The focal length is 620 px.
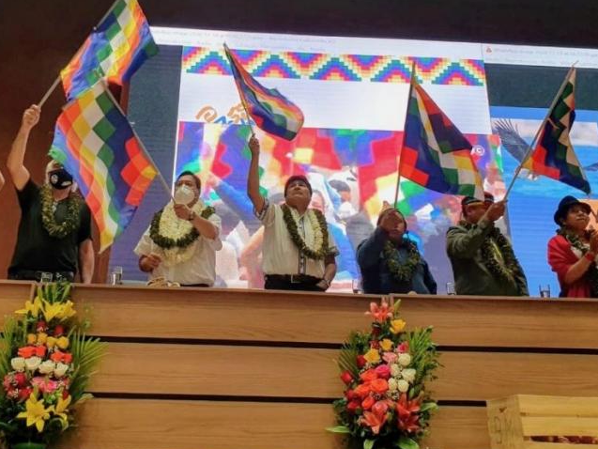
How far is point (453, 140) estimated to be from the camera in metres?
3.95

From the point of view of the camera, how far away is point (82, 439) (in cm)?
273

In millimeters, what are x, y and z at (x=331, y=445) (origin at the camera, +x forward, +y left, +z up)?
(2848, -150, -1013)

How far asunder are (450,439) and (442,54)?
4130 millimetres

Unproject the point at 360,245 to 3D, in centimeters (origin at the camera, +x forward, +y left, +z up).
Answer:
(387, -38, -13)

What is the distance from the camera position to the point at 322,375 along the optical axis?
2982 mm

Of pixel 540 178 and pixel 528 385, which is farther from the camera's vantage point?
pixel 540 178

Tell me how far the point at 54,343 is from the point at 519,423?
78.2 inches

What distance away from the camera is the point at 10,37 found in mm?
6042

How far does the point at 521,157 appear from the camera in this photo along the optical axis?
18.4ft

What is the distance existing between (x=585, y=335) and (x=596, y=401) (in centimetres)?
76

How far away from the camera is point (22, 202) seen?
349 cm

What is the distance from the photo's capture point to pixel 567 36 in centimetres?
638

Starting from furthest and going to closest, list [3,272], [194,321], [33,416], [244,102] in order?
1. [3,272]
2. [244,102]
3. [194,321]
4. [33,416]

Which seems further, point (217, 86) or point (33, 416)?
point (217, 86)

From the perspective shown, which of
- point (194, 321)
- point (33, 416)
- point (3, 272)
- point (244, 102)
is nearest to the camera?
point (33, 416)

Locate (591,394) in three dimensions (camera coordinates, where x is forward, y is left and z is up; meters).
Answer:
(3.08, -1.44, -0.83)

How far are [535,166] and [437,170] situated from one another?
61 centimetres

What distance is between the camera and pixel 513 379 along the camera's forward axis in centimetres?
307

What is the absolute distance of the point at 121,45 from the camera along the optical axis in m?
3.79

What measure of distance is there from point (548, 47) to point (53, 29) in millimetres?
4891

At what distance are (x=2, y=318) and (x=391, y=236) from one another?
7.29 ft

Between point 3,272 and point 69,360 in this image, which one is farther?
point 3,272
